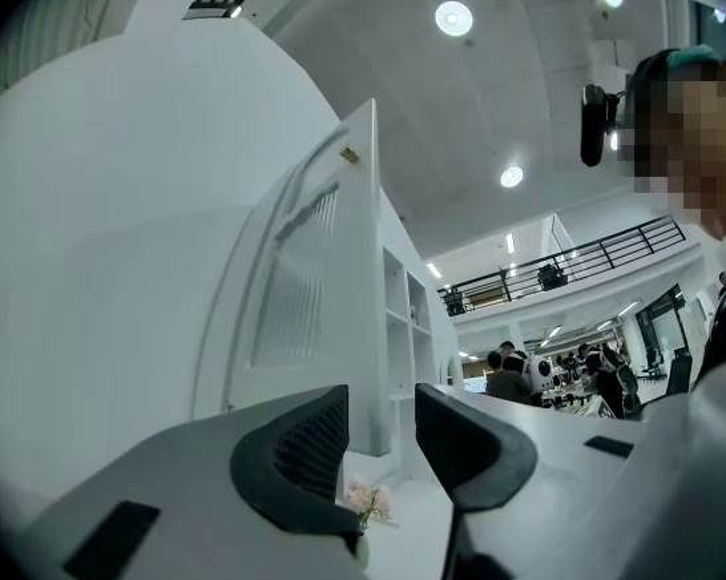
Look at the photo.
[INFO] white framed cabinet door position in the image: 306,264
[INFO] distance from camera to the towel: can't see any towel
